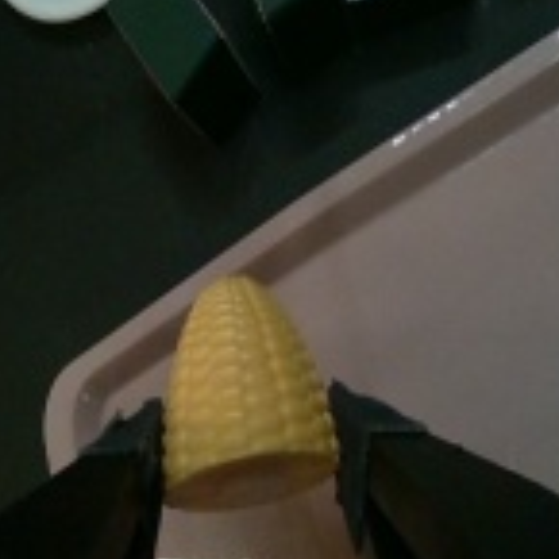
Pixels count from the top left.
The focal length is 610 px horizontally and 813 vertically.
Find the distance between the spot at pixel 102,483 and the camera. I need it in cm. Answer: about 9.7 centimetres
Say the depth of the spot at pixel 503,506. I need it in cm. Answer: about 8.9 centimetres
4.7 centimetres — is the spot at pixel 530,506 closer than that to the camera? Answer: no
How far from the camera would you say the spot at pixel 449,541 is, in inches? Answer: about 3.4 inches
